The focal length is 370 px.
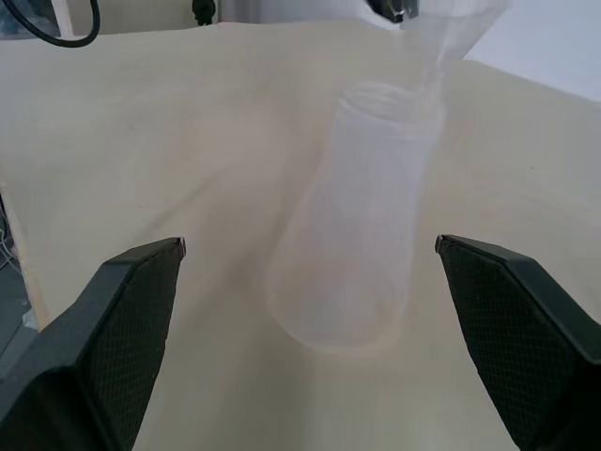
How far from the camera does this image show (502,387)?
0.237 feet

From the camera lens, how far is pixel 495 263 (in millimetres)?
75

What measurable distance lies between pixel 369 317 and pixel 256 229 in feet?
0.291

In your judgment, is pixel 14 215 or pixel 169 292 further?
pixel 14 215

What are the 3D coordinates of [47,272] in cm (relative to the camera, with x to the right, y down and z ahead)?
(-13.1, 2.5, 19.4)

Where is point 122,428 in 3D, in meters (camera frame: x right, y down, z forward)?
(-0.031, 0.036, 0.065)

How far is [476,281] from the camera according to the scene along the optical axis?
82 mm

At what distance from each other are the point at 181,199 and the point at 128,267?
18.2 centimetres

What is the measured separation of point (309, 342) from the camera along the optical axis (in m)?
0.173

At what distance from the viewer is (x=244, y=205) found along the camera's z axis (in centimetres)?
25.1

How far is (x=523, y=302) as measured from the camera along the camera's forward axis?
66mm

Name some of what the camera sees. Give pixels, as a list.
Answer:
- bottle [362, 216]

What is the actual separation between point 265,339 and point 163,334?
9.4 cm

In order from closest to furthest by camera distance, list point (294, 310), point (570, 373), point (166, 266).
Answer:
point (570, 373)
point (166, 266)
point (294, 310)

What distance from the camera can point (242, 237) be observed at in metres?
0.227

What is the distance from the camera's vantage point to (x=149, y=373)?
7.6 cm

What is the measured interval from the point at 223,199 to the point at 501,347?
0.674 ft

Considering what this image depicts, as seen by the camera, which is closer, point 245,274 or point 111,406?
point 111,406
